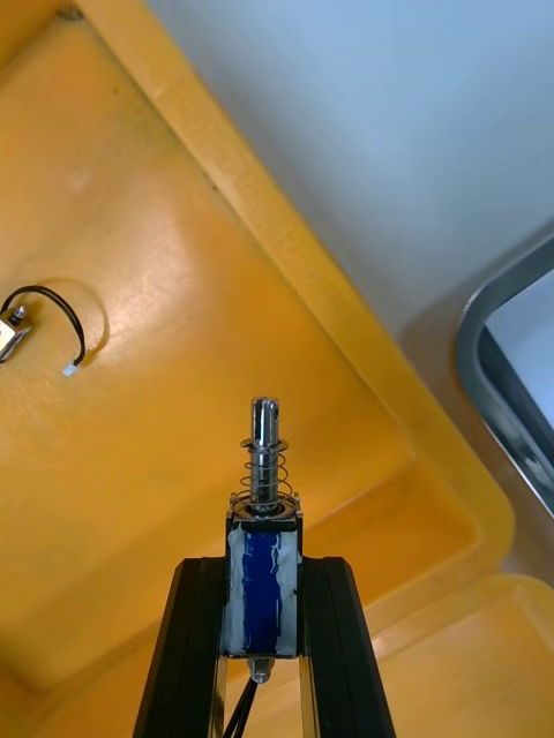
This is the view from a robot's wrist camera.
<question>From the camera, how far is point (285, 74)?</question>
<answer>Approximately 19.4 cm.</answer>
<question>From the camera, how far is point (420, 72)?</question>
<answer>Approximately 19.1 cm.</answer>
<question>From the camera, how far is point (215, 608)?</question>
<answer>Approximately 8.4 cm.</answer>
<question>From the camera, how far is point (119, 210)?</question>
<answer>Approximately 21.1 cm.</answer>
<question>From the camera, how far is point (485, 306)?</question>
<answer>Approximately 19.3 cm.</answer>
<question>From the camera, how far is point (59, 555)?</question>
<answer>Approximately 26.9 cm.</answer>
